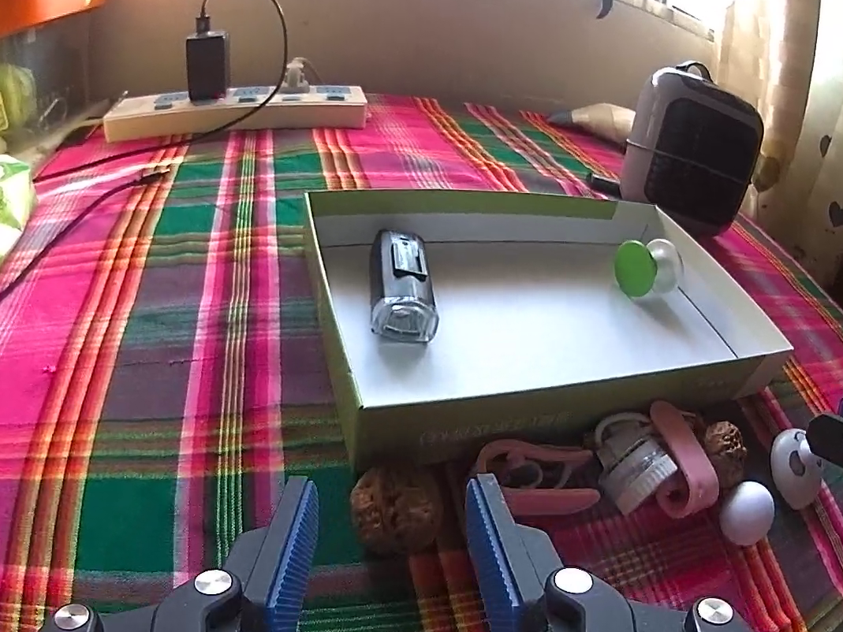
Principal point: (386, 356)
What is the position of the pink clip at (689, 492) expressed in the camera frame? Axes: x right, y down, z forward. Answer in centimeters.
(11.1, 4.7, 15.1)

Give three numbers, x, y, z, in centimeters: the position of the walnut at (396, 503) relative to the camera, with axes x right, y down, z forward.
(0.2, 4.0, 13.7)

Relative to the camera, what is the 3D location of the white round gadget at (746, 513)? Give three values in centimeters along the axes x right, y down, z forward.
(13.9, 5.8, 14.5)

